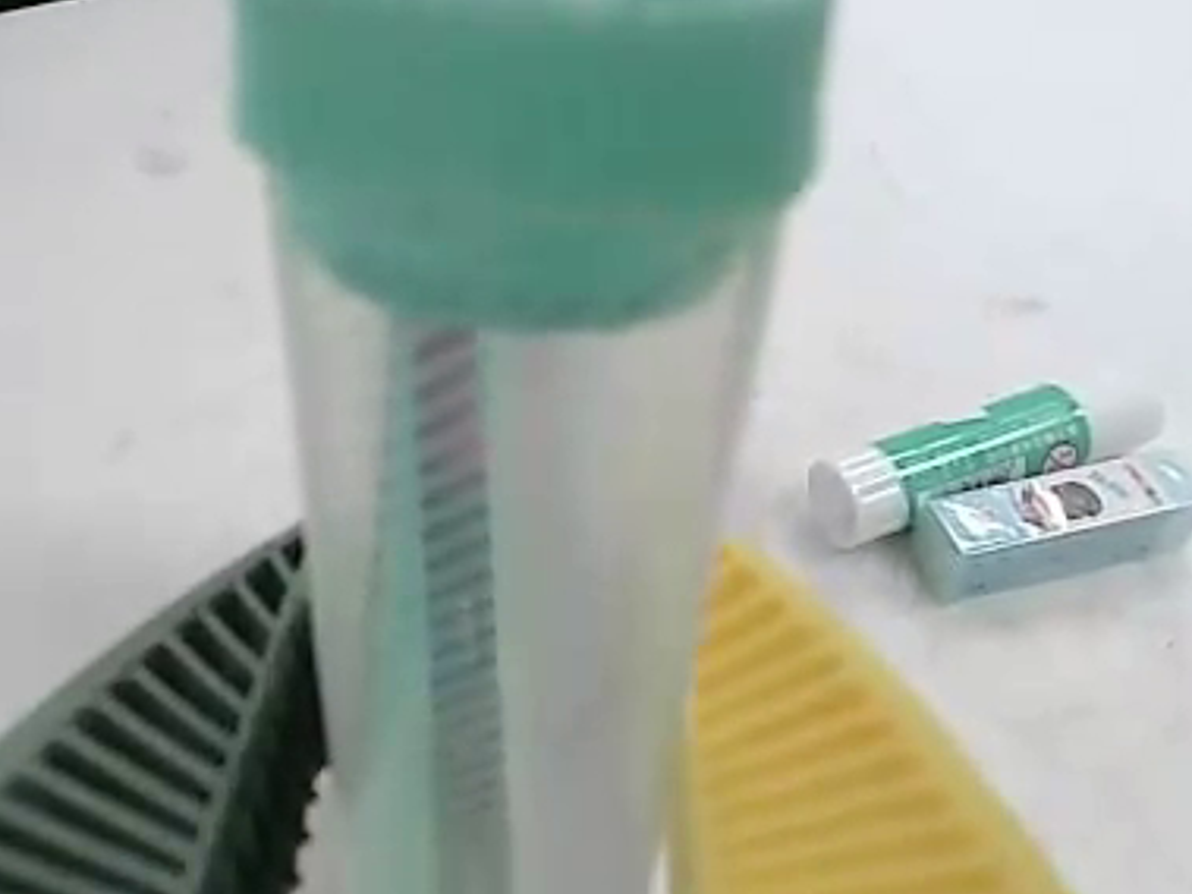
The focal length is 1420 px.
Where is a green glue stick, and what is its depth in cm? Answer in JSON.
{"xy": [1036, 432], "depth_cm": 30.7}
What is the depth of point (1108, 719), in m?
0.277
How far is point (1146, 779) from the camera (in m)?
0.267
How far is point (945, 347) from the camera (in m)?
0.355
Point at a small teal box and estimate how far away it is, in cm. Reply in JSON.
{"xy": [1080, 520], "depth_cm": 29.3}
